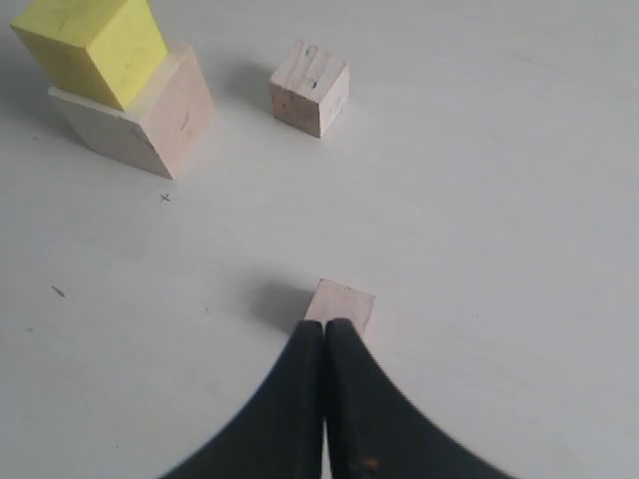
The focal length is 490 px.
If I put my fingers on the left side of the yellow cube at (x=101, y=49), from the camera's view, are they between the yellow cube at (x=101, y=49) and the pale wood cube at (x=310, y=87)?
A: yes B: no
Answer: B
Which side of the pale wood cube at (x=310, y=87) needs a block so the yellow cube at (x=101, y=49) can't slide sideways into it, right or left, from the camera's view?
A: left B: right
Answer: A
